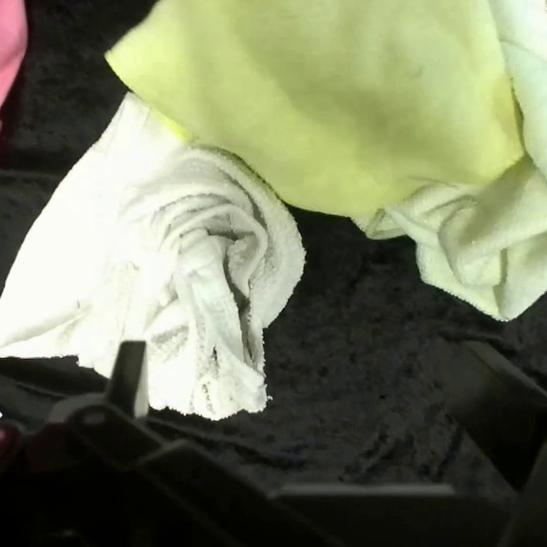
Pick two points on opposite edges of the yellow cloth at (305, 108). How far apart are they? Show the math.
Physical size: about 17.6 cm
Endpoints: (155, 108), (516, 108)
Apparent size = 516 - 155 = 361 px
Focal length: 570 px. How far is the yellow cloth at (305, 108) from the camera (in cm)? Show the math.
Depth = focal length * physical size / apparent size = 570 * 17.6 / 361 = 27.8 cm
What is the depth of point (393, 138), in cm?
28.1
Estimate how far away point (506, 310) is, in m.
0.322
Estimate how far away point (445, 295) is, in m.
0.363
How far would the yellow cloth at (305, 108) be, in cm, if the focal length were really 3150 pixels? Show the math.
Depth = focal length * physical size / apparent size = 3150 * 17.6 / 361 = 153.6 cm
